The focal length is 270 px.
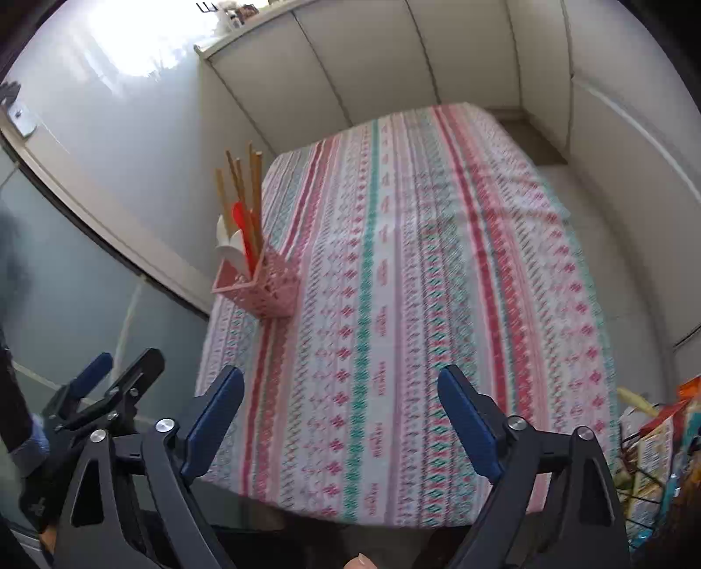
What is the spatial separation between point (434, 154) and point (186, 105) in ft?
2.560

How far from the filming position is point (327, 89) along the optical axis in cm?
87.1

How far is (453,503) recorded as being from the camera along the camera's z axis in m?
0.206

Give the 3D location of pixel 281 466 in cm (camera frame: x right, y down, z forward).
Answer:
(-8.0, 22.4, 29.4)

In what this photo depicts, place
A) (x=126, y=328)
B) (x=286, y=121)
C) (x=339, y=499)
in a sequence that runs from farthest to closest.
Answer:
(x=286, y=121) > (x=126, y=328) > (x=339, y=499)

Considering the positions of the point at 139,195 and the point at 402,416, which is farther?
the point at 139,195

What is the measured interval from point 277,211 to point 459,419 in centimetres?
58.2

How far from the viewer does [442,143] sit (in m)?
0.493

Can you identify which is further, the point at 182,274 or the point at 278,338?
the point at 182,274

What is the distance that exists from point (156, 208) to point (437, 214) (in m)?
0.636

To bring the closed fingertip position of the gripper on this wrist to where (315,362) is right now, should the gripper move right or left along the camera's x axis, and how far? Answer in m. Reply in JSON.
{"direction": "left", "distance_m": 0.038}

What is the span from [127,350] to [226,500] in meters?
0.408

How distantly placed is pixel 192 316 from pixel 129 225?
0.777 feet

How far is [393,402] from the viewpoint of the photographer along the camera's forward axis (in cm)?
29.3

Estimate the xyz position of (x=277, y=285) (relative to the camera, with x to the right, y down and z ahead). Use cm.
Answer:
(-9.1, -1.4, 36.8)

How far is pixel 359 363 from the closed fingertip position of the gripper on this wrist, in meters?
0.210

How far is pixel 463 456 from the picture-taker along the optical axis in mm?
231

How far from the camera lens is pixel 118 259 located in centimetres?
34.5

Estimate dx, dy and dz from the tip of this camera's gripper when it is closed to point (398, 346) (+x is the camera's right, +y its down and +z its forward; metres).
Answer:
(0.069, 0.027, 0.196)

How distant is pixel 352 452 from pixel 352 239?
0.324m

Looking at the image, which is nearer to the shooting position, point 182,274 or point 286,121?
point 182,274

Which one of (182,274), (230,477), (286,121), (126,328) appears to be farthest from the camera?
(286,121)

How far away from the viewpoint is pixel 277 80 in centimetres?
82.8

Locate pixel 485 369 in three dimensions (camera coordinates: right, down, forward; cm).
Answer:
(16.3, 8.4, 26.9)

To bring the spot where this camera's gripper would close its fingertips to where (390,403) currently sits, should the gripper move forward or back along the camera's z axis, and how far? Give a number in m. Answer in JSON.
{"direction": "forward", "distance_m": 0.164}

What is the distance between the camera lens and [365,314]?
1.195ft

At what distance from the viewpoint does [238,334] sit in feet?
1.421
